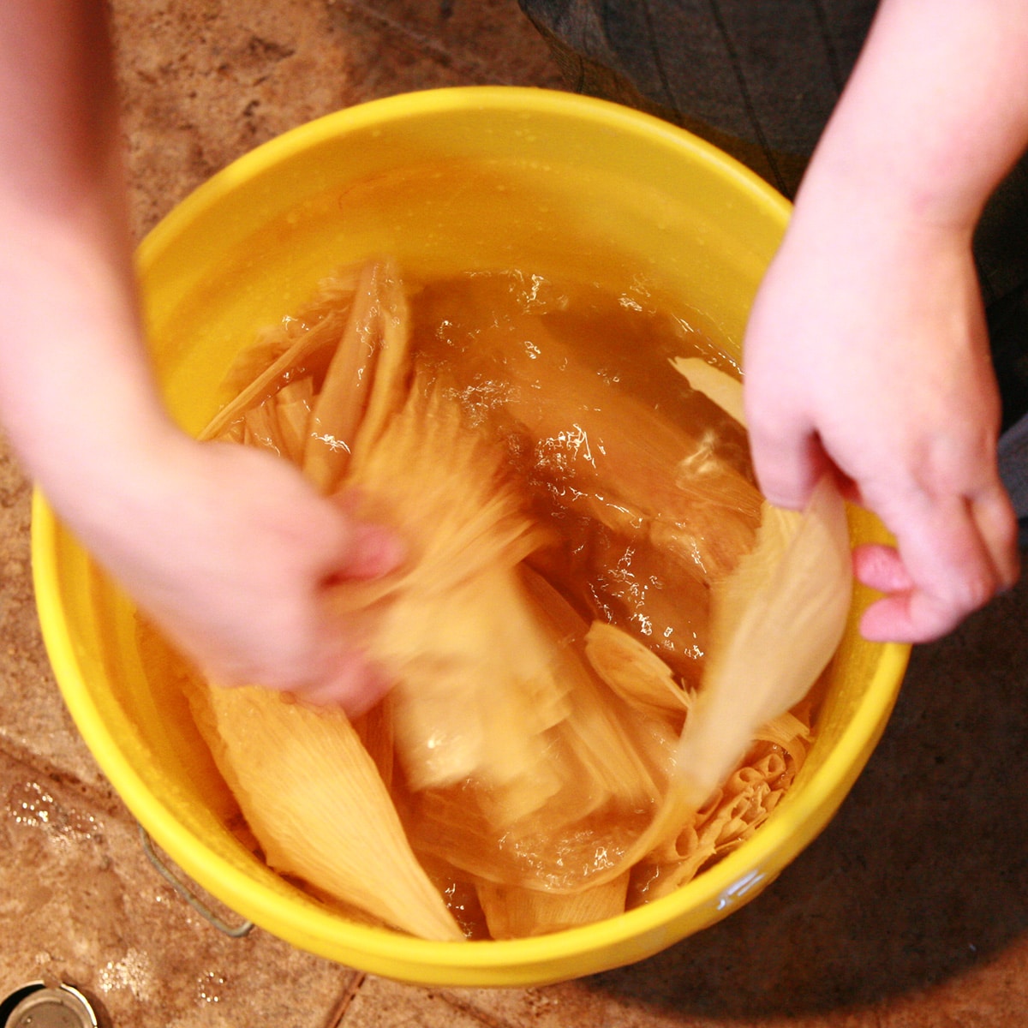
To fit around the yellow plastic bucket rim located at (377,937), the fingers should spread 28.0 cm.
